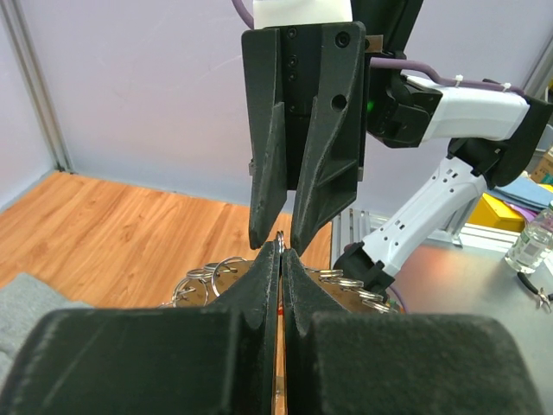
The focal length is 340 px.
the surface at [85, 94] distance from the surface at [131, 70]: 14.3 cm
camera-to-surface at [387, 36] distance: 25.2 cm
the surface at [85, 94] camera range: 76.9 cm
